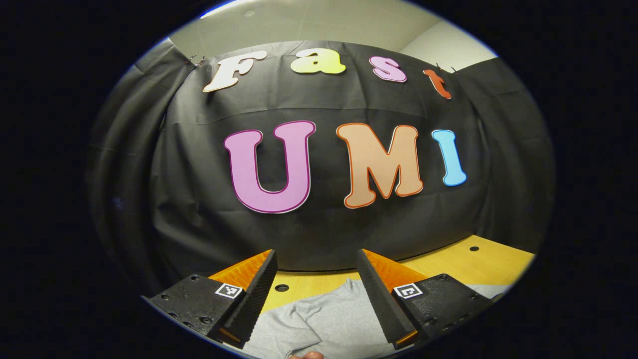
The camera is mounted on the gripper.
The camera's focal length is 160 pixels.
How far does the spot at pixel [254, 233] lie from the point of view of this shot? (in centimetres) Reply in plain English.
The spot at pixel [254, 233] has a depth from the camera of 49.6 centimeters.
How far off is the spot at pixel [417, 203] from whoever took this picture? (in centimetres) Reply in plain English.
Seen from the camera, the spot at pixel [417, 203] lies at a depth of 51.1 centimeters.
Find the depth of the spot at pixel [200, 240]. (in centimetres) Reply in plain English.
The camera's distance to the spot at pixel [200, 240] comes out to 45.4 centimeters.
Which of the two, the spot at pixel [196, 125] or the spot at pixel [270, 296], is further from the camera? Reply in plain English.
Between the spot at pixel [196, 125] and the spot at pixel [270, 296], the greater distance from the camera belongs to the spot at pixel [196, 125].
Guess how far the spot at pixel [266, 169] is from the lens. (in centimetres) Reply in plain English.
From the lens, the spot at pixel [266, 169] is about 48.4 centimeters away.
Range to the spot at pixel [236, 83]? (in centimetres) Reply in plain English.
The image puts the spot at pixel [236, 83] at a depth of 48.0 centimeters.
